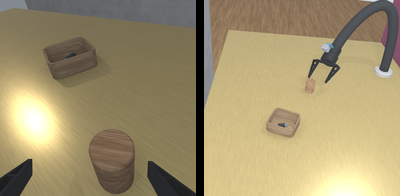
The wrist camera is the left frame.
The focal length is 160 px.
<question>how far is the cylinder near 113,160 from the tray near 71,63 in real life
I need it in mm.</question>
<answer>About 224mm.</answer>
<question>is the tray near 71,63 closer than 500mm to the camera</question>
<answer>Yes.</answer>
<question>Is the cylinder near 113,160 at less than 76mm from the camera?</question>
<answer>No.</answer>
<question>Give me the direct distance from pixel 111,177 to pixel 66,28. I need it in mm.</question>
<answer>About 562mm.</answer>
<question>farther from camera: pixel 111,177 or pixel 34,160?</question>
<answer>Pixel 34,160.</answer>
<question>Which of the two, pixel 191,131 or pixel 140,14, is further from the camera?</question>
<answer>Pixel 140,14.</answer>
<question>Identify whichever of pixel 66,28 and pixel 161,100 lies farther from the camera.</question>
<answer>Pixel 66,28.</answer>
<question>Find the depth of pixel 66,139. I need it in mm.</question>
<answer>About 203mm.</answer>
